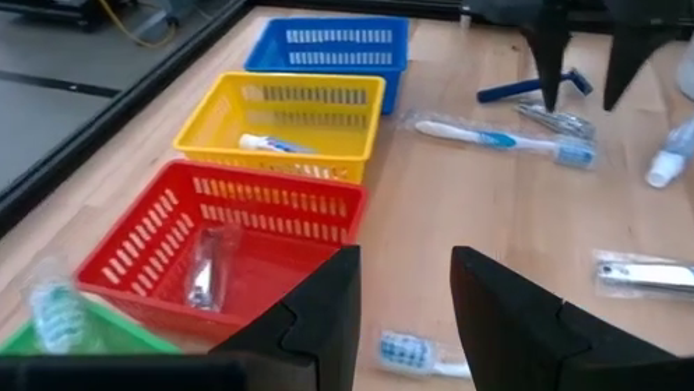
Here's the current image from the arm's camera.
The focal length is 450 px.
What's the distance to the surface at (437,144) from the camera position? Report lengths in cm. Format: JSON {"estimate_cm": 41.4}
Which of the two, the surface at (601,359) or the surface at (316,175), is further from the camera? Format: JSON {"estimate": "surface at (316,175)"}
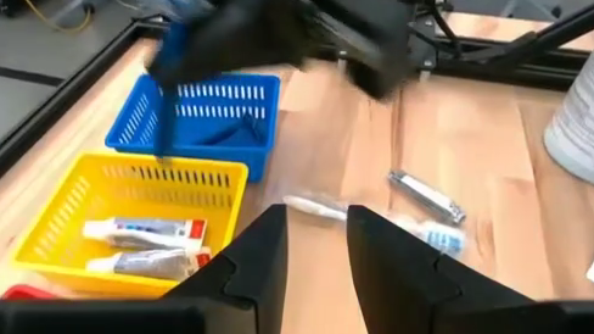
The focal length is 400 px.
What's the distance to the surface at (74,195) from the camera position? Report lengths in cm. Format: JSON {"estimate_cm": 32.5}
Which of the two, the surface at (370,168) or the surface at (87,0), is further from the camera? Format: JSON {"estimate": "surface at (87,0)"}
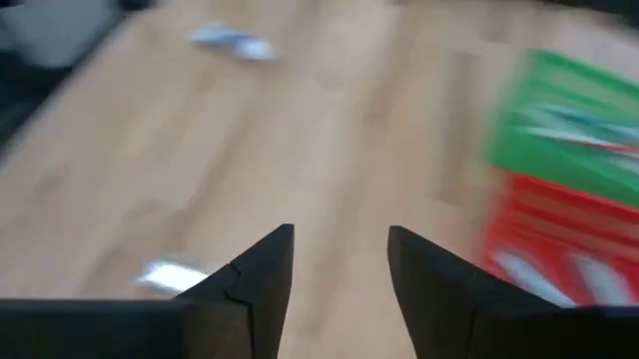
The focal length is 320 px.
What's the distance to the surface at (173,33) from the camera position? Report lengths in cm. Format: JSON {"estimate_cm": 38.5}
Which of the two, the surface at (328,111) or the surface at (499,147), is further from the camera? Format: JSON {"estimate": "surface at (328,111)"}
